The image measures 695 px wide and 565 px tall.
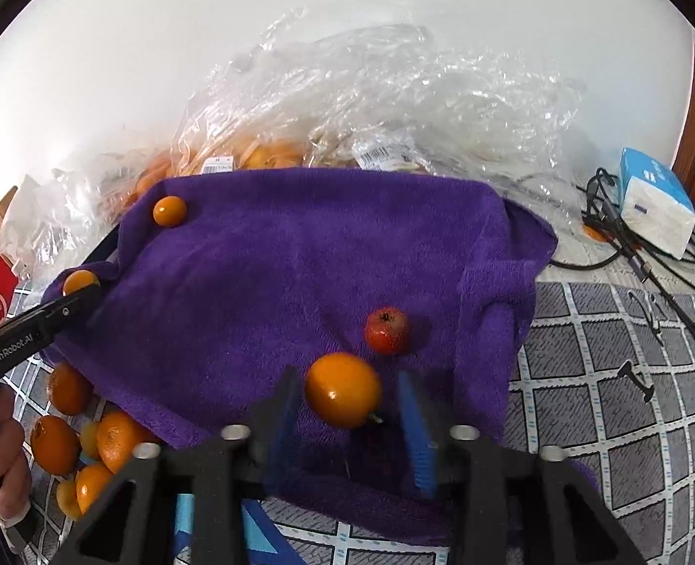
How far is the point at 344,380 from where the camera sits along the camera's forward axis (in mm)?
112

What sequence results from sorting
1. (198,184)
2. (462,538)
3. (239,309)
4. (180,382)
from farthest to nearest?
1. (198,184)
2. (239,309)
3. (180,382)
4. (462,538)

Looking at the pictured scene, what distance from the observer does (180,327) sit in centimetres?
17.6

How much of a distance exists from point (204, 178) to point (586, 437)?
35.1 cm

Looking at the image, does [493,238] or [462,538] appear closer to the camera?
[462,538]

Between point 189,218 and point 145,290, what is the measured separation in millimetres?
92

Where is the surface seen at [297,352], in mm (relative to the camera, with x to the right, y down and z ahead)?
(-27, 37, 155)

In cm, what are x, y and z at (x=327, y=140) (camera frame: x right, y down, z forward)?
(-1.9, -13.4, 26.6)

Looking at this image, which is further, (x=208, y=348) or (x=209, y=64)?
(x=209, y=64)

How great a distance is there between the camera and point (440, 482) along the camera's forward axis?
58 mm

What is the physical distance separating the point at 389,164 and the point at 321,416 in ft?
0.67

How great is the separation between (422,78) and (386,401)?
0.27 metres

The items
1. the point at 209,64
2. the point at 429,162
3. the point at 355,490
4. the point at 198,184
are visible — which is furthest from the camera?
the point at 209,64

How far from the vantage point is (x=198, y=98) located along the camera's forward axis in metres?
0.28

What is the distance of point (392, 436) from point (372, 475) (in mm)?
19

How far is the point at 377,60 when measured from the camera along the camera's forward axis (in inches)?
9.89

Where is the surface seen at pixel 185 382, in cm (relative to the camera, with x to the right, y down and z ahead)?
(-9.3, 5.6, 14.9)

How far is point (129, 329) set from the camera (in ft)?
0.59

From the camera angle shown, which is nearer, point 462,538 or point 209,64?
point 462,538

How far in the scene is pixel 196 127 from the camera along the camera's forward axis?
0.30m

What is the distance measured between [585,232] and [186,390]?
32.2 cm

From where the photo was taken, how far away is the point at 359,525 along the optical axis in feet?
0.25

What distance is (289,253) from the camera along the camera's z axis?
21.0 centimetres
